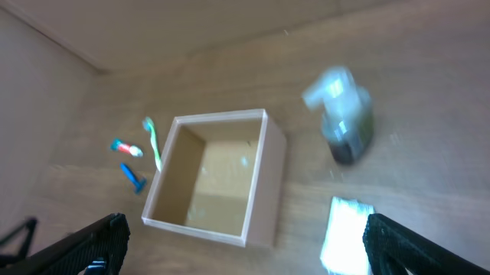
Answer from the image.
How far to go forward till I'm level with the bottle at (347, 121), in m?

0.204 m

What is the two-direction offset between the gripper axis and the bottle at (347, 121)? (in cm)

Right by 12.3 cm, down by 3.4 cm

